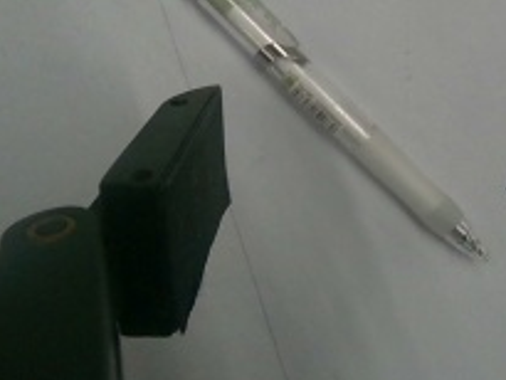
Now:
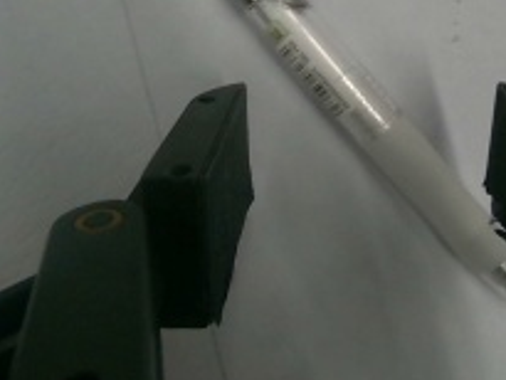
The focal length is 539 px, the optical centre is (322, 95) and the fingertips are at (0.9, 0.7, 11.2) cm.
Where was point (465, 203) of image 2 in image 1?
[426, 187]
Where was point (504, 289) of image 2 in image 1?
[460, 246]
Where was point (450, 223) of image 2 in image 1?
[419, 202]
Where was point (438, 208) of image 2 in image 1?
[408, 192]
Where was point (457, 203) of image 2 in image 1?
[420, 187]
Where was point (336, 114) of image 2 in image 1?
[333, 132]
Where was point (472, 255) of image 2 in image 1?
[435, 222]
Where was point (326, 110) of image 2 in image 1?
[326, 130]
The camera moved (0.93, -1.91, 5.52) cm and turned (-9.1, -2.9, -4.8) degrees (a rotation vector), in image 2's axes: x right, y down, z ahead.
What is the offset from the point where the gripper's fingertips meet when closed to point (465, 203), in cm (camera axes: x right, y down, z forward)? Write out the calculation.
Match in image 1: (426, 187)
Lens distortion: small
With the camera's turn undone = (426, 187) rotated by (9.1, 2.9, 4.8) degrees = (448, 111)
Parallax in y = 111 − 203 = -92 px
Pixels from centre = 111 − 95 = 16 px
Depth = (focal length × move down − pixels from centre × move ahead) / parallax = (539 × (-1.91) − 16 × 5.52) / (-92) = (-1029.49 − 88.32) / (-92) = -1117.81 / (-92) = 12.2 cm
Right of the camera = (x − centre x) × depth / focal length = (465 − 322) × 12.2 / 539 = 3.2 cm
Down from the camera = (y − centre y) × depth / focal length = (203 − 95) × 12.2 / 539 = 2.4 cm
From the fingertips = (right, down, depth) − fingertips = (3.2, 2.4, 12.2) − (0.9, 0.7, 11.2) = (2.3, 1.7, 1.0) cm
Between the fingers? no
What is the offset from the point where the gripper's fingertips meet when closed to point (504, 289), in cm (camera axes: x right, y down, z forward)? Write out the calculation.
Match in image 1: (460, 246)
Lens distortion: small
With the camera's turn undone = (460, 246) rotated by (9.1, 2.9, 4.8) degrees = (475, 170)
Parallax in y = 170 − 289 = -119 px
Pixels from centre = 170 − 95 = 75 px
Depth = (focal length × move down − pixels from centre × move ahead) / parallax = (539 × (-1.91) − 75 × 5.52) / (-119) = (-1029.49 − 414) / (-119) = -1443.49 / (-119) = 12.1 cm
Right of the camera = (x − centre x) × depth / focal length = (504 − 322) × 12.1 / 539 = 4.1 cm
Down from the camera = (y − centre y) × depth / focal length = (289 − 95) × 12.1 / 539 = 4.4 cm
From the fingertips = (right, down, depth) − fingertips = (4.1, 4.4, 12.1) − (0.9, 0.7, 11.2) = (3.2, 3.7, 0.9) cm
Between the fingers? no
